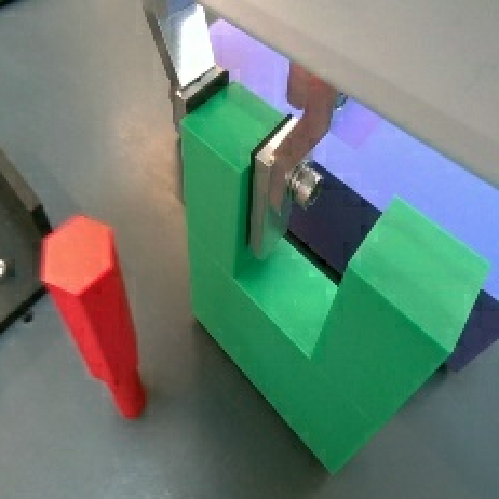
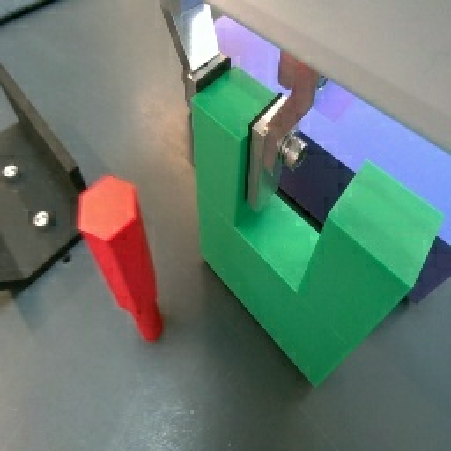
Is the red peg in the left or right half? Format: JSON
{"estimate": "left"}
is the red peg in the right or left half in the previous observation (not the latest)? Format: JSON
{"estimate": "left"}
